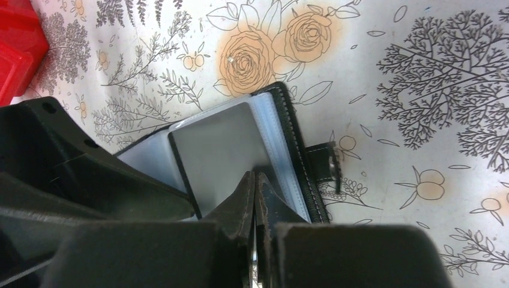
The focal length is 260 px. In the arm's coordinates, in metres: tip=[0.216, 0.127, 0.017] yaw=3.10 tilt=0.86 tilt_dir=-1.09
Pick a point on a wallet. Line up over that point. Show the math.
Wallet: pixel (239, 138)
Going straight down, the gripper lands at: (269, 172)
Error right in the picture ≈ -0.014 m
Error up in the picture ≈ 0.022 m
Picture right, in the arm's axes = (cos(yaw), sin(yaw)) = (cos(3.10), sin(3.10)) = (-0.999, 0.042)
Picture up, in the arm's axes = (-sin(yaw), cos(yaw)) = (-0.042, -0.999)
Move = error right · picture right + error up · picture up = -0.014 · (-0.999, 0.042) + 0.022 · (-0.042, -0.999) = (0.013, -0.023) m
Goal = tip + move = (0.216, 0.127) + (0.013, -0.023) = (0.229, 0.104) m
Length of the move = √(0.013² + (-0.023)²) = 0.026 m
Already lined up (within 0.02 m)? 0.026 ≥ 0.02, so no
